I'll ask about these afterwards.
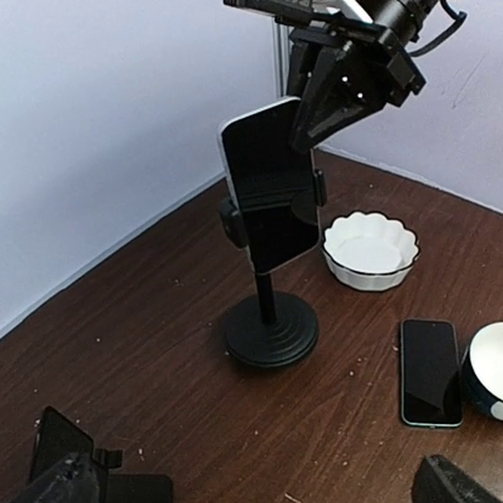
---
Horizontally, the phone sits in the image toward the right.
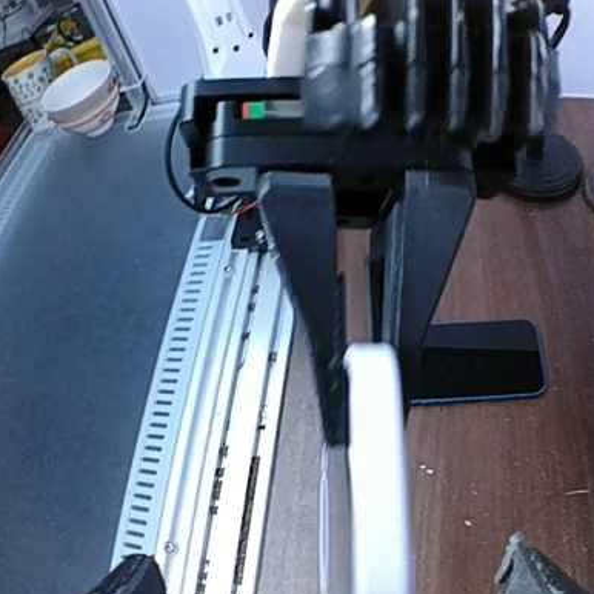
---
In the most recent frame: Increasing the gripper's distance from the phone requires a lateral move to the left.
